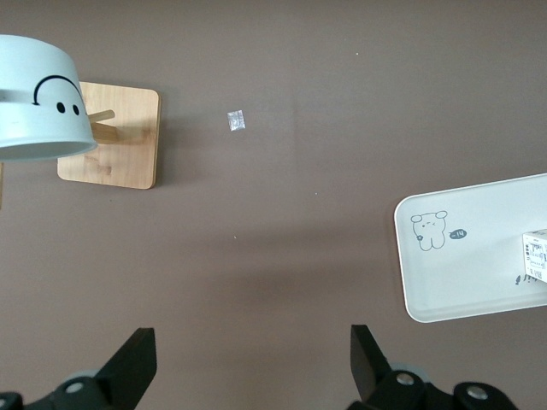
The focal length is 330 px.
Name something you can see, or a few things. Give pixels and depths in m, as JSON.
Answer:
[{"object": "cup", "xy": [38, 102], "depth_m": 0.263}, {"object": "tray", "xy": [461, 266], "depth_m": 0.546}, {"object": "small pale scrap", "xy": [237, 120], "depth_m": 0.531}]

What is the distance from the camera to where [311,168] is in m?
0.54

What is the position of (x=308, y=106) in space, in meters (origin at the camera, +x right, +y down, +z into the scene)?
(0.052, -0.162, 0.524)

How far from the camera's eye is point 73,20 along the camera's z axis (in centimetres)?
51.9

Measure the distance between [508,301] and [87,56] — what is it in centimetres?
79.9

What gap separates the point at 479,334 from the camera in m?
0.56

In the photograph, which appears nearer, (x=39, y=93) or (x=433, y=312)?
(x=39, y=93)

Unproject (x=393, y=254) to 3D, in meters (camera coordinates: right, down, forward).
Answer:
(0.195, 0.075, 0.548)

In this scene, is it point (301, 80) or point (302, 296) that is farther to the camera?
point (302, 296)

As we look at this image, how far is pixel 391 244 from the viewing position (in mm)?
547

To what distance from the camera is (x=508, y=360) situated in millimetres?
564

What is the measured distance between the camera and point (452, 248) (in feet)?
1.78

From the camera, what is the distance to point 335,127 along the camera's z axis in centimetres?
52.7

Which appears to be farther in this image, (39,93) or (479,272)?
(479,272)

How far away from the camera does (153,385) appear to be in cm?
58.9

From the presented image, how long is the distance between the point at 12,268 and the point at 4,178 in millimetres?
158

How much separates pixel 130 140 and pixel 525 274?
2.241 feet

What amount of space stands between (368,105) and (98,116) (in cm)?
38.4
